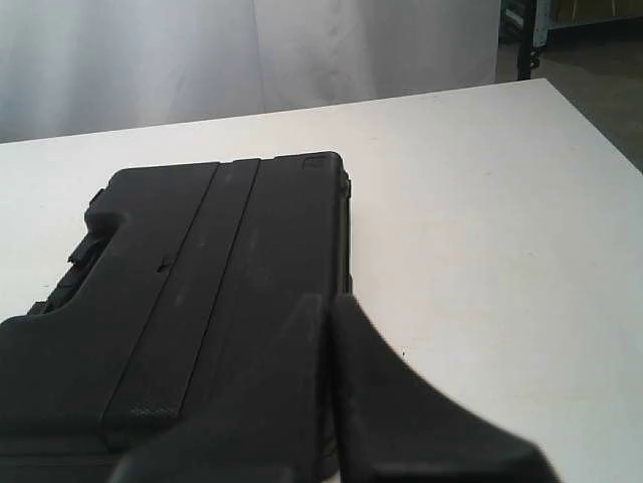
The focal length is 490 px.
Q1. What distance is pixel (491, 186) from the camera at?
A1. 46.4 cm

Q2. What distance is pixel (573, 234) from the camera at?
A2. 39.6 cm

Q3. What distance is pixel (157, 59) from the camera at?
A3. 80.0 cm

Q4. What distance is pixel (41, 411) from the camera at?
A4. 25.2 cm

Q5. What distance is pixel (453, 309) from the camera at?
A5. 35.0 cm

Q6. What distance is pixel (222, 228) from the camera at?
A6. 36.4 cm

